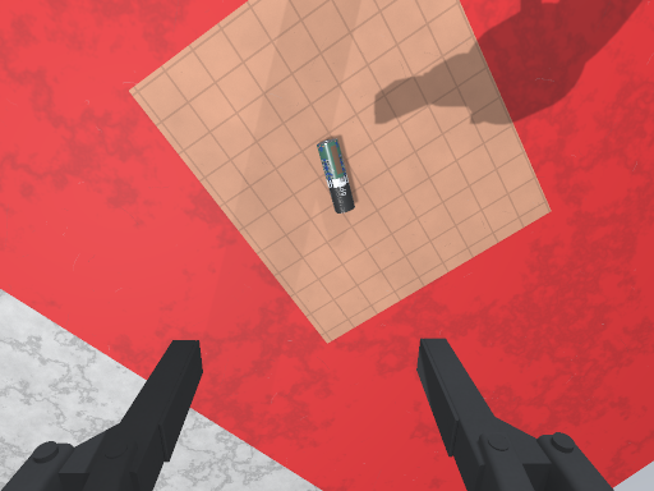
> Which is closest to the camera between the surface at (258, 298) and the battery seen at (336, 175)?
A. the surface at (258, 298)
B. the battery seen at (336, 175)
B. the battery seen at (336, 175)
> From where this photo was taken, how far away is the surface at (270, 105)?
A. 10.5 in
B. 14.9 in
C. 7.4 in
B. 14.9 in
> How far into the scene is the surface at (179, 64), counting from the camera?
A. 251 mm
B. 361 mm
B. 361 mm
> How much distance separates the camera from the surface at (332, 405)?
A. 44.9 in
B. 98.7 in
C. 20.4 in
C. 20.4 in
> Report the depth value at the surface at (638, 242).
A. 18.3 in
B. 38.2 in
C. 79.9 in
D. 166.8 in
A. 18.3 in
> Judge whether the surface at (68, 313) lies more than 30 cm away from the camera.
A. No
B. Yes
B. Yes
